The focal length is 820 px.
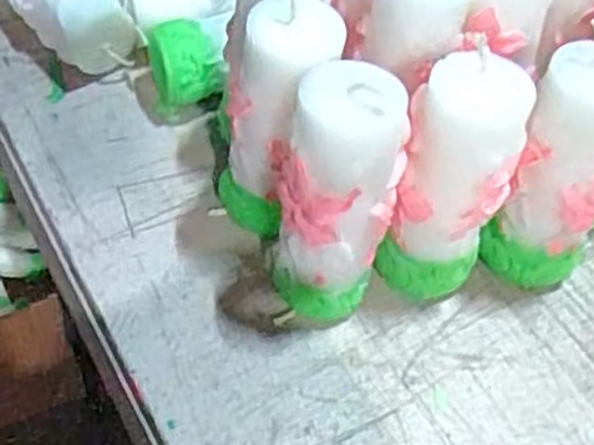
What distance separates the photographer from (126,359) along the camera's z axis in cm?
32.7

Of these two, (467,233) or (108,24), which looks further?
(108,24)

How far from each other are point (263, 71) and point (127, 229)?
11.3cm

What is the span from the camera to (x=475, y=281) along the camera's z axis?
1.178 feet

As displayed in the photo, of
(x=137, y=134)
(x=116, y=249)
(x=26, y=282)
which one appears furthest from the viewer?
(x=26, y=282)

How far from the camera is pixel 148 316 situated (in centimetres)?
33.5

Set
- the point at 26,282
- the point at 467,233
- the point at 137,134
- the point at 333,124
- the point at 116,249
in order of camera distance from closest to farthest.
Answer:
the point at 333,124, the point at 467,233, the point at 116,249, the point at 137,134, the point at 26,282

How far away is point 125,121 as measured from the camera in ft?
1.319

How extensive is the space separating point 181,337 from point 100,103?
0.143 m

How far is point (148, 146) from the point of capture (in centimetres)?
39.2

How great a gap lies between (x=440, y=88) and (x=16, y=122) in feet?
0.717

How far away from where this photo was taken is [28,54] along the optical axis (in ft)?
1.401

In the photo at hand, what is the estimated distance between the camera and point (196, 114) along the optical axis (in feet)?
1.339

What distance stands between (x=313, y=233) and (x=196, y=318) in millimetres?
69

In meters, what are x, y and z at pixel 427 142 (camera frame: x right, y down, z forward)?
(0.047, -0.029, 0.297)

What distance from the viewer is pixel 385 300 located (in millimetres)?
350

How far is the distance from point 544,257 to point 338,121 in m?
0.130

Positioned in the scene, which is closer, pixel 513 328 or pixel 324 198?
pixel 324 198

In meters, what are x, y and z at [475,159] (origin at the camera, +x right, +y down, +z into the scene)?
(0.063, -0.023, 0.296)

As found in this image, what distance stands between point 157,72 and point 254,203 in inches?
3.56

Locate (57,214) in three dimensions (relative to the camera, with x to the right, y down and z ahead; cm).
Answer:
(-10.9, -0.4, 36.8)

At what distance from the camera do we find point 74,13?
40.3 centimetres

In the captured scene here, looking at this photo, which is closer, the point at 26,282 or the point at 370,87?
the point at 370,87
